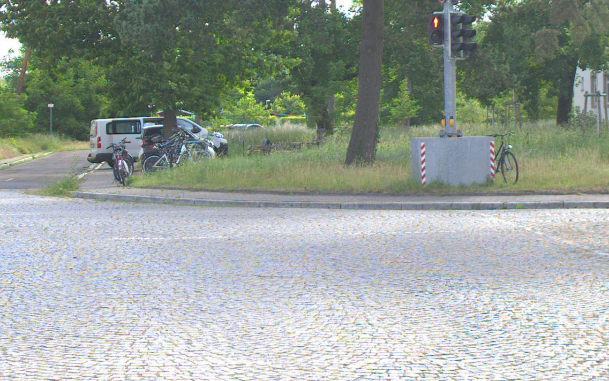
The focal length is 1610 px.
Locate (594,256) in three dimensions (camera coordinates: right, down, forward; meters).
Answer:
(3.17, 0.71, 17.66)

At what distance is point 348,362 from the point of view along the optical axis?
33.0ft

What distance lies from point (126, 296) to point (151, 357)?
147 inches

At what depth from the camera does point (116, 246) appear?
64.2 ft

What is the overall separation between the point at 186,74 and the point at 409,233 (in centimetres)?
2979

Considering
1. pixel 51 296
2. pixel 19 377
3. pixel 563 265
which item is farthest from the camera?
pixel 563 265

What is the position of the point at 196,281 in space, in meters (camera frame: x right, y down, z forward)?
(-1.02, 0.86, 15.24)

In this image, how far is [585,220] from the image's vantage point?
22.9 m

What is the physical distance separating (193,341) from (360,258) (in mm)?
6535

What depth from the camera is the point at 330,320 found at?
12.2m

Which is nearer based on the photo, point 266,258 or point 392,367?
point 392,367

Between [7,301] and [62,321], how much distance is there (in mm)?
1659

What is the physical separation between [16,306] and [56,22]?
3695 cm

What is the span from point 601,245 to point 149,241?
565 centimetres

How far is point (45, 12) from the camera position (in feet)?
170

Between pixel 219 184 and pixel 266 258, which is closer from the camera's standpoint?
pixel 266 258

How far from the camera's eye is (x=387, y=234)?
2091 centimetres

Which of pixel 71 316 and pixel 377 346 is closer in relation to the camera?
pixel 377 346

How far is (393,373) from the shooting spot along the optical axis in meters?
9.73

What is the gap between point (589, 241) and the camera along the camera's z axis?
1959 cm

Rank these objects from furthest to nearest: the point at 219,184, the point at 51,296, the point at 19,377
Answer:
the point at 219,184 → the point at 51,296 → the point at 19,377

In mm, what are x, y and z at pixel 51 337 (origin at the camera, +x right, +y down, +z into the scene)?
(-1759, 1014, 11135)

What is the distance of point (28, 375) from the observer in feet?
31.6
